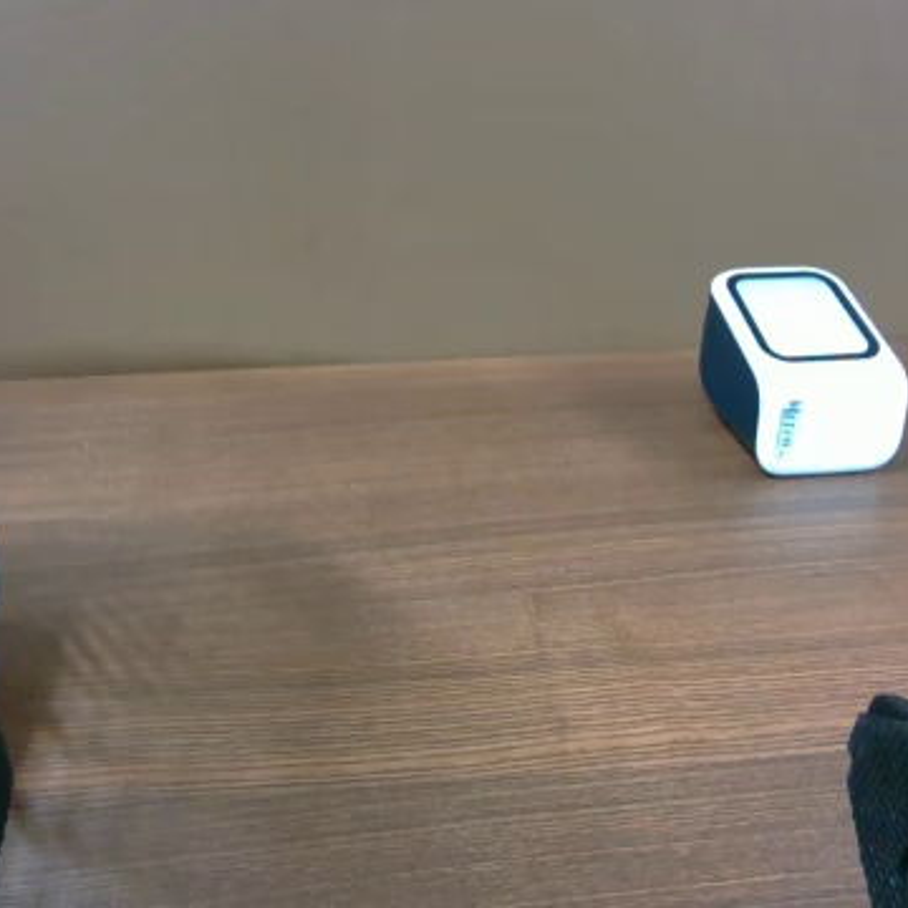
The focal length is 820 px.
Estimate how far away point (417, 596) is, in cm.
38.9
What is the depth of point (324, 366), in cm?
62.1
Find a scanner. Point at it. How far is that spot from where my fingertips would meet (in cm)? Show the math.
Where the fingertips would meet: at (426, 746), depth: about 9.5 cm
Scanner: at (803, 374), depth: about 45.3 cm
Forward = object depth - fingertip depth = 45.3 - 9.5 = 35.8 cm
Right of the fingertips: about 20.5 cm
Down from the fingertips: about -7.9 cm
Distance = sqrt(forward^2 + right^2 + down^2) = sqrt(35.8^2 + 20.5^2 + (-7.9)^2) = 42.0 cm
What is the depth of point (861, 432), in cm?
46.1
